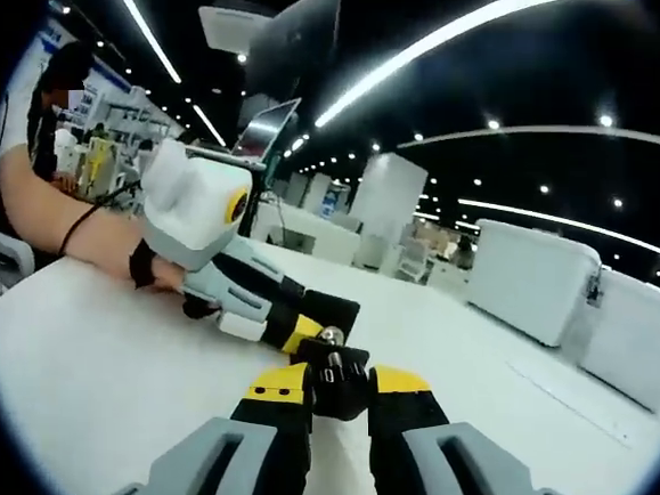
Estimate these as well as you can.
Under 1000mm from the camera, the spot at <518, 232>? Yes
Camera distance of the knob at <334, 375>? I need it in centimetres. About 11.4cm.
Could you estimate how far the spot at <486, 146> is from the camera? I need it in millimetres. Looks like 3097mm.
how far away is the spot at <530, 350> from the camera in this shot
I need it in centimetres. Its depth is about 35.6cm.
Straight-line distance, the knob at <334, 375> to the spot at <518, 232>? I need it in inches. They're about 26.7in apart.
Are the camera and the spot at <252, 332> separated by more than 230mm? No
